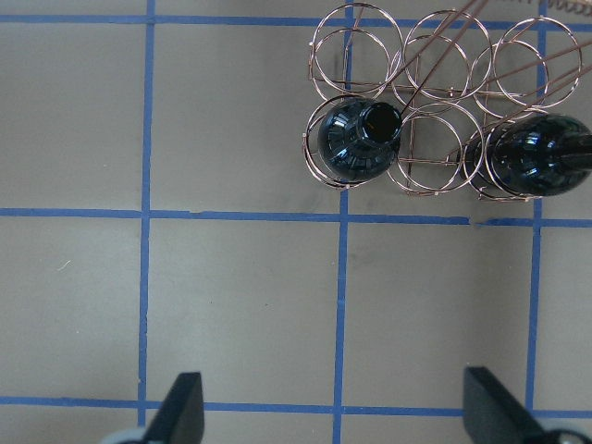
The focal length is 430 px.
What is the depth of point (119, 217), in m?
0.53
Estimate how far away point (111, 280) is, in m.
0.53
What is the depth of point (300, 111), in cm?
52.5
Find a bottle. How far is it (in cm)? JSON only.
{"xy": [361, 129], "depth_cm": 27.3}
